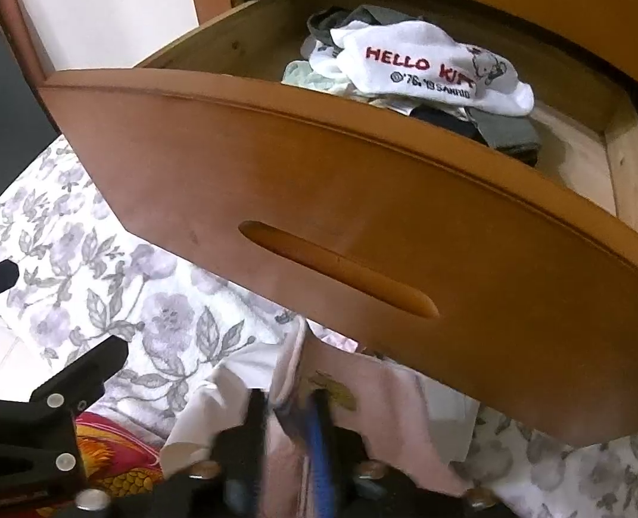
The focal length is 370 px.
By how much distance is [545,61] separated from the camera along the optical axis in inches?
10.82

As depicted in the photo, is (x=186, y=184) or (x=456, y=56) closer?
(x=186, y=184)

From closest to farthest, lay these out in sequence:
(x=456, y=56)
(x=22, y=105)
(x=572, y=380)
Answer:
(x=572, y=380), (x=456, y=56), (x=22, y=105)

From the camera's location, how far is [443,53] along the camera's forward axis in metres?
0.204

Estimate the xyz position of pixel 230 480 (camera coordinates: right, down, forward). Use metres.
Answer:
(-0.019, 0.050, 0.069)

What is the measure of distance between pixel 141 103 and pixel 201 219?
0.075 meters

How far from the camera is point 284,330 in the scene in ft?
1.091

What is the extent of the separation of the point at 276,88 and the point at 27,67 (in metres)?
1.591

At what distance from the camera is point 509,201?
9.2 centimetres

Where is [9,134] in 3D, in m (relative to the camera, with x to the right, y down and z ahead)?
(-1.170, -0.543, 0.986)

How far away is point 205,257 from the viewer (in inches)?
9.07

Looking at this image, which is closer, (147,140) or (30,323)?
(147,140)

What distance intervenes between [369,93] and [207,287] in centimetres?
24.1

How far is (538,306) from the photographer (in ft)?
0.380

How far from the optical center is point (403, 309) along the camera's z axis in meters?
0.164

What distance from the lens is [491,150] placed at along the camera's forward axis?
0.320 feet

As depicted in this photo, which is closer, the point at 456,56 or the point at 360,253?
the point at 360,253

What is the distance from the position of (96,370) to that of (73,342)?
0.907 feet

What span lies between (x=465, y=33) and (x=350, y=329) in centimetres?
31.9

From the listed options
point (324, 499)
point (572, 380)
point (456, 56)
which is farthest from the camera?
point (456, 56)

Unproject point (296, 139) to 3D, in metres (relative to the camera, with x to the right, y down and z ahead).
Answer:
(-0.007, -0.039, 0.115)

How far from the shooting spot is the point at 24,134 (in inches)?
41.36

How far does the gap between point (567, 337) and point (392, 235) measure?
0.266 feet
